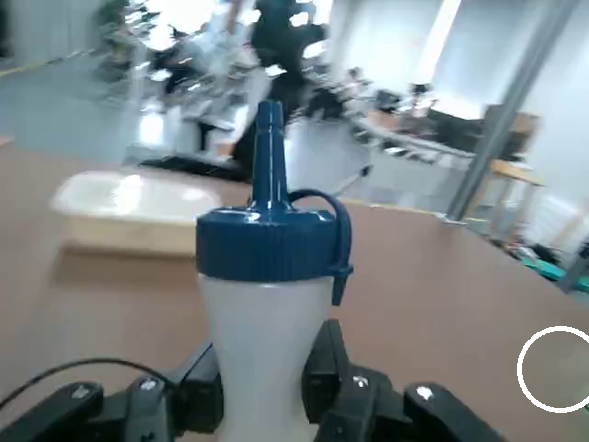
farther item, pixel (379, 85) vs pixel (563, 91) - pixel (379, 85)
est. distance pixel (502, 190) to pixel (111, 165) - 3.20 m
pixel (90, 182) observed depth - 0.48 m
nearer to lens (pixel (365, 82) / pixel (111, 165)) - pixel (111, 165)
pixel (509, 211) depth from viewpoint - 3.28 m
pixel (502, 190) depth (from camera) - 3.07 m
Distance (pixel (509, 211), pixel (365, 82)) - 3.93 m
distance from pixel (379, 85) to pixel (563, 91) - 3.18 m
